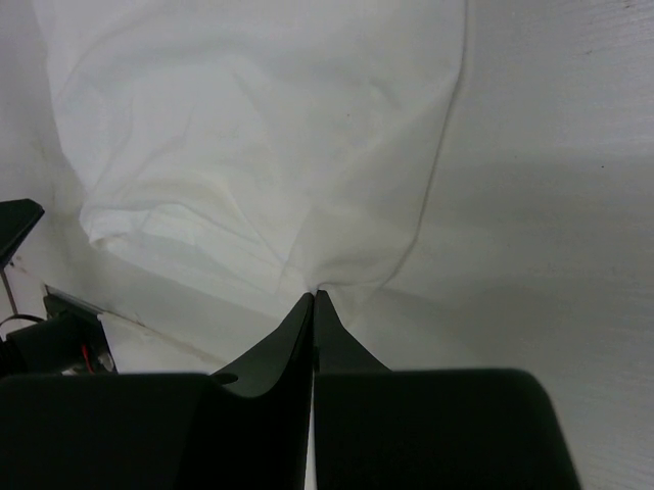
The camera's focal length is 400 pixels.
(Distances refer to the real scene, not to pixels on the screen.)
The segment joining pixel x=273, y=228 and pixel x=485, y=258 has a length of 106 mm.
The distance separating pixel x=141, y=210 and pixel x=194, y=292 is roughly 74 mm.
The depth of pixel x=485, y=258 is 140 mm.
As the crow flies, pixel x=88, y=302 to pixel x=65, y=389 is 466 mm.
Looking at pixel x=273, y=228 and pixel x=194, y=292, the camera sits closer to pixel x=273, y=228.
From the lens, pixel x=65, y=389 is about 33 mm away.
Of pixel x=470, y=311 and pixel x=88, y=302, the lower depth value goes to pixel x=470, y=311.
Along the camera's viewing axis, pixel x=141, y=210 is 290 mm out.
